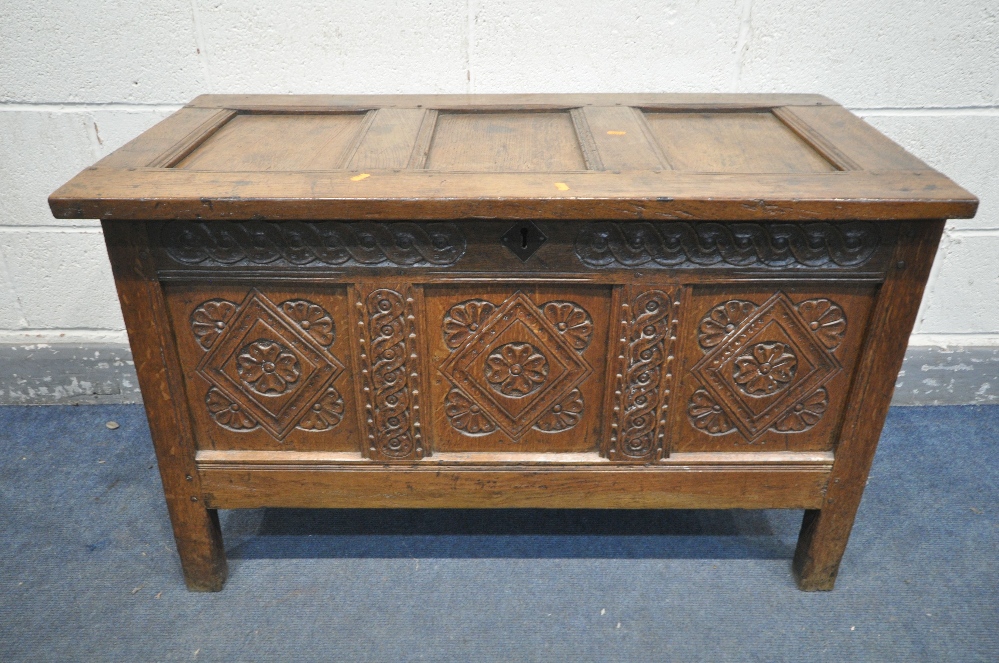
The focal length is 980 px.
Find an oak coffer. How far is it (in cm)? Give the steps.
Position in the image: (518, 304)
Edges: (126, 304), (916, 304)
Apparent size = 916 − 126 = 790 px
True size ≈ 107.3 cm
Distance = focal length × true size / apparent size = 980 × 107.3 / 790 = 133.1 cm
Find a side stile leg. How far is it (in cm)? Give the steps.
Position in the image: (166, 403)
Edges: (121, 221), (208, 589)
Apparent size = √((208 − 121)² + (589 − 221)²) = 378 px
True size ≈ 52.4 cm
Distance = focal length × true size / apparent size = 980 × 52.4 / 378 = 135.9 cm
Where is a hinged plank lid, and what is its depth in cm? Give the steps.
Position in the image: (511, 164)
Edges: (56, 192), (972, 199)
Apparent size = √((972 − 56)² + (199 − 192)²) = 916 px
True size ≈ 121.9 cm
Distance = focal length × true size / apparent size = 980 × 121.9 / 916 = 130.4 cm
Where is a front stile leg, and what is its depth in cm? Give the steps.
Position in the image: (866, 406)
Edges: (809, 589), (926, 221)
Apparent size = √((926 − 809)² + (589 − 221)²) = 386 px
True size ≈ 53.2 cm
Distance = focal length × true size / apparent size = 980 × 53.2 / 386 = 135.1 cm
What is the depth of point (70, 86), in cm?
168.6
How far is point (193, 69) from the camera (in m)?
1.678
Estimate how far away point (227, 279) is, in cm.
127.5
